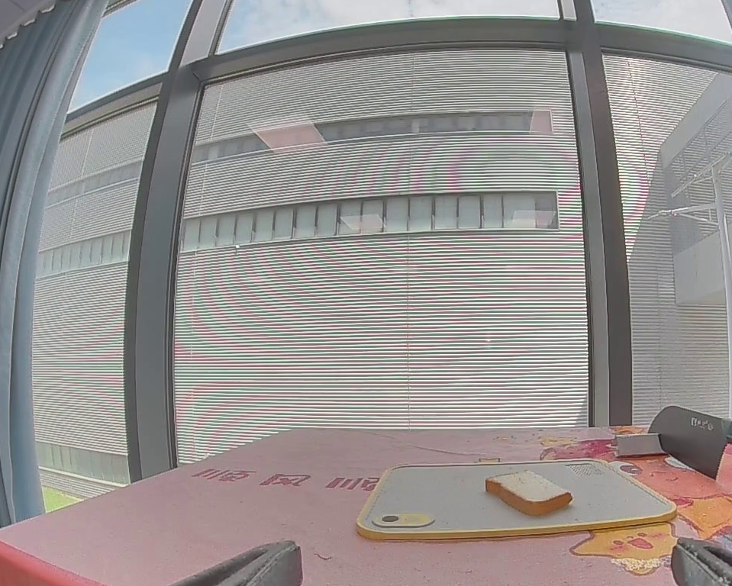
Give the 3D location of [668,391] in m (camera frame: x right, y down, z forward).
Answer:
(0.813, 0.250, 0.860)

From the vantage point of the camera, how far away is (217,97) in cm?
151.8

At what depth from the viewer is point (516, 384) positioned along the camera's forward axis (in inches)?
40.53

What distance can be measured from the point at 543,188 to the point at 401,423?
80.9 centimetres

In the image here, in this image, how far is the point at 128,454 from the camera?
123.0 centimetres

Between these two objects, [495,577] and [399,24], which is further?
[399,24]

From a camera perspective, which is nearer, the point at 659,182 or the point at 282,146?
the point at 659,182

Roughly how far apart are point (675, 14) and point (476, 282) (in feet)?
4.207

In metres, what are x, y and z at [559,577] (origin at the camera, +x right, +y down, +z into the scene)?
(0.100, 0.157, 0.168)

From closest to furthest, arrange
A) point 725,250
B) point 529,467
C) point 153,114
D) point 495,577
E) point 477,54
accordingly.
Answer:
point 495,577
point 529,467
point 725,250
point 477,54
point 153,114

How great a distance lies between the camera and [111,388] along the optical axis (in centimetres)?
142.2

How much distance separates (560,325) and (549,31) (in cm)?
97.9

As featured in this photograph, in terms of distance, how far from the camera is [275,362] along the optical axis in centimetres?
125.9

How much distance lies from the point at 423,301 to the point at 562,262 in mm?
419

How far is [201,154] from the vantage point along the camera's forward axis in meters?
1.487

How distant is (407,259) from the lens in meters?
1.181

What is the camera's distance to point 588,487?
0.300 metres

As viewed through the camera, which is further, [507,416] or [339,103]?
[339,103]

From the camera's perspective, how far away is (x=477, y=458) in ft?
1.529

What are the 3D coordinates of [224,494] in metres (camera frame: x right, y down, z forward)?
(-0.147, 0.190, 0.364)

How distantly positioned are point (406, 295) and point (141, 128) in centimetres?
131.7

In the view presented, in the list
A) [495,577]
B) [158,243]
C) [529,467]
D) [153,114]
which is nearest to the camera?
[495,577]

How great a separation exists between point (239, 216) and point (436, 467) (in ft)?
3.855
